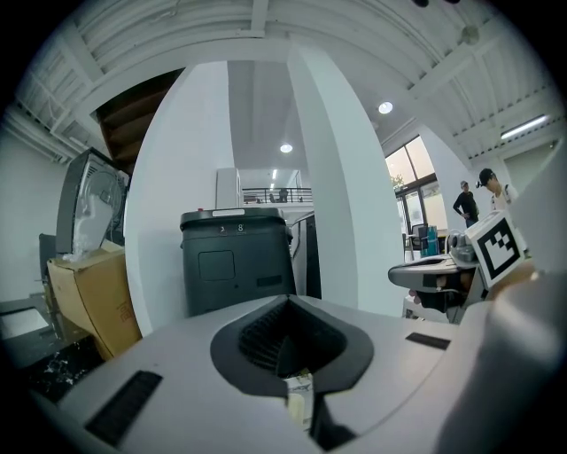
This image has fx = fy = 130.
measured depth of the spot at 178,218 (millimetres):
731
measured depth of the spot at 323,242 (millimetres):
470
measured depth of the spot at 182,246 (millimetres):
544
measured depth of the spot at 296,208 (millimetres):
4792
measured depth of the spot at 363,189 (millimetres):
340
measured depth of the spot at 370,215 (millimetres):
335
